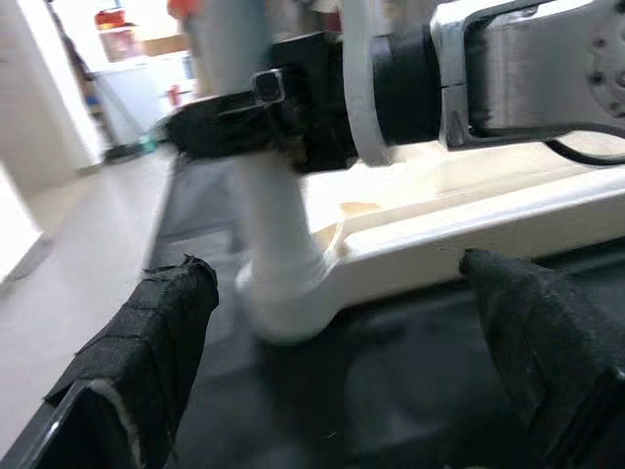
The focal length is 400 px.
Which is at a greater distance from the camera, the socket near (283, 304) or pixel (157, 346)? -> socket near (283, 304)
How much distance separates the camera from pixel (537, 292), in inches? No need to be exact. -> 3
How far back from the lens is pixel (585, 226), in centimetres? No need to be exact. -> 26
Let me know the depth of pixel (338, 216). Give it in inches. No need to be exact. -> 11
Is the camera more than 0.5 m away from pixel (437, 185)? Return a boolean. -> False
